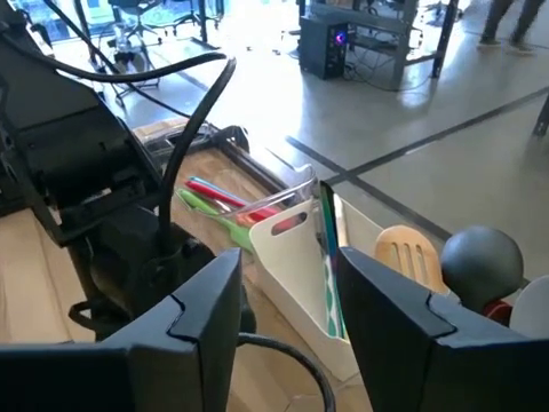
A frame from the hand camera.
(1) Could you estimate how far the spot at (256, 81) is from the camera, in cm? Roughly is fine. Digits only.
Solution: 353
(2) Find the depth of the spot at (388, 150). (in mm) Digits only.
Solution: 2489
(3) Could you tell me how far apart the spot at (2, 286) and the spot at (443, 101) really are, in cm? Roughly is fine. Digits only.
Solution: 331
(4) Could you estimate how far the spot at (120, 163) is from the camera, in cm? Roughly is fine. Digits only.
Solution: 25
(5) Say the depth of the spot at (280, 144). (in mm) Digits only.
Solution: 2570
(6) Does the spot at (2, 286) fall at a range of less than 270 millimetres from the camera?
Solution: no
